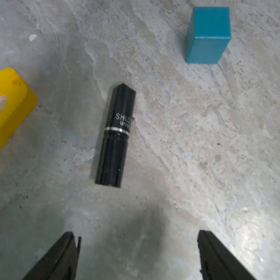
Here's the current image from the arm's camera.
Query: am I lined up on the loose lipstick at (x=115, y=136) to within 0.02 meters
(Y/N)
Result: N.
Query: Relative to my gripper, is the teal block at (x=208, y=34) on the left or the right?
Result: Right.
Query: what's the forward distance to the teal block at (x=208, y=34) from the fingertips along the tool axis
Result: 9.6 centimeters.
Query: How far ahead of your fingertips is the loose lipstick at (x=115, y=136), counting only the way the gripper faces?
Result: 5.6 centimeters.
